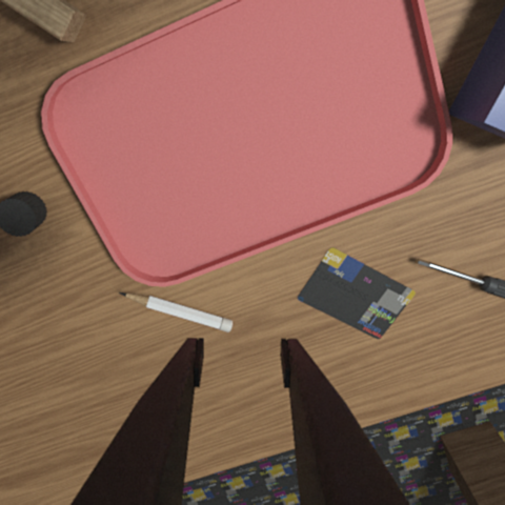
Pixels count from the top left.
Q: How much should the hand move in the plane perpendicular to the gripper's axis to point right at the block at [52, 16]? Answer in meters.
A: Left by 0.115 meters and up by 0.101 meters.
Q: Please report the distance between the fingertips and the tray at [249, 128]. Answer in meters.
A: 0.225 meters.
Q: Must the end effector translate rightward to align with the card?
A: Yep.
Q: What is the distance that the fingertips are from the cap? Answer in meters.
A: 0.257 meters.
Q: In 3D, how far are the fingertips from the pencil? Answer in meters.
A: 0.248 meters.
